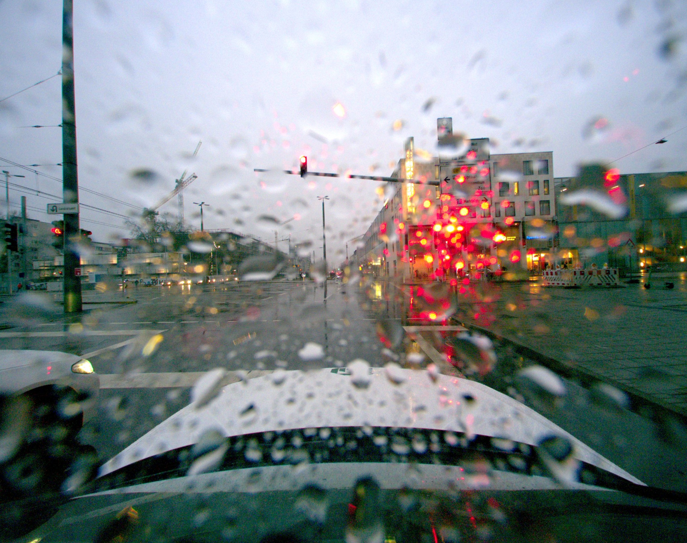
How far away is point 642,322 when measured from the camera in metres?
6.02

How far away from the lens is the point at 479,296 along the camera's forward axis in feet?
41.7

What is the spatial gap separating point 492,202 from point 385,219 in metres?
51.9

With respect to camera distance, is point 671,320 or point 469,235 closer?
point 671,320

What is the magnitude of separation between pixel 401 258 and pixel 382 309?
40.7 ft

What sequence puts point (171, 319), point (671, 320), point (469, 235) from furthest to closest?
point (469, 235), point (171, 319), point (671, 320)

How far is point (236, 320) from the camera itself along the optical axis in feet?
25.9

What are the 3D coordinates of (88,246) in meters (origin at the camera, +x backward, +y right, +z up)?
(-10.56, -10.67, 0.93)

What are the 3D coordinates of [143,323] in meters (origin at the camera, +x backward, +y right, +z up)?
(-7.83, -6.25, -1.62)

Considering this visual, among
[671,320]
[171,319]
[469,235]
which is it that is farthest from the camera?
[469,235]

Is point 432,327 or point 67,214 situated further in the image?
point 67,214

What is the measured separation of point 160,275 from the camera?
66428 millimetres

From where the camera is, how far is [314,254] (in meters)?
39.8

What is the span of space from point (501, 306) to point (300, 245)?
33115mm

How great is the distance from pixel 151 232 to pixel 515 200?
295 feet

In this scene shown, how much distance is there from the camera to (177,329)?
6.92 meters

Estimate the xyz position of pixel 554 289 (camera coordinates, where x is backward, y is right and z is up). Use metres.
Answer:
(-15.99, 12.81, -1.17)

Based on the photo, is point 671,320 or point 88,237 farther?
point 88,237

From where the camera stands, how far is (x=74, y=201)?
32.9 ft

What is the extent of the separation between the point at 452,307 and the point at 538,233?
49.7 metres

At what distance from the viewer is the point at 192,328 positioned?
717 cm

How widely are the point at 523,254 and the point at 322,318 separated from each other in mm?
47928

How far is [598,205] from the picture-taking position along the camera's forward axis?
155ft
